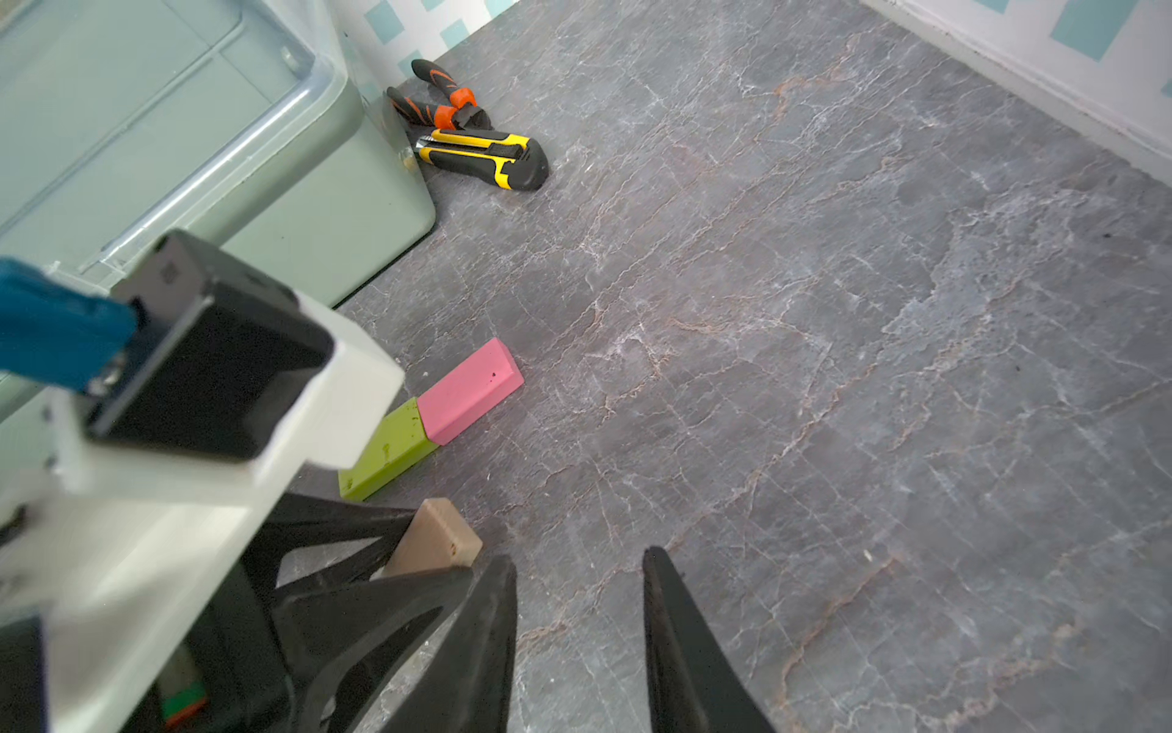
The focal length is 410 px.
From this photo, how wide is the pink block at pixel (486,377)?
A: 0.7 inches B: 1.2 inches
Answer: B: 1.2 inches
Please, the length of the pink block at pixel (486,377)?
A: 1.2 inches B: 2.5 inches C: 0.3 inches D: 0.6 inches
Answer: B: 2.5 inches
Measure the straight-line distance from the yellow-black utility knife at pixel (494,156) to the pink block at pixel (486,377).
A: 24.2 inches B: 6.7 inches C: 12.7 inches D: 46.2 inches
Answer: B: 6.7 inches
